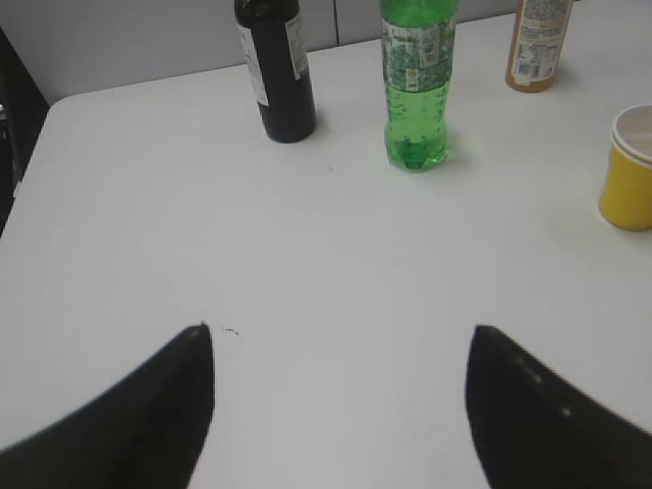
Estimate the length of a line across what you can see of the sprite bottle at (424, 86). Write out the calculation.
Actual size ≈ 5.3 cm
Edge pixels: (385, 86), (448, 86)
Size in the image = 448 − 385 = 63 px
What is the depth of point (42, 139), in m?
0.59
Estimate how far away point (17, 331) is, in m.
0.41
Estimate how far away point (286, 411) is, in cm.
34.8
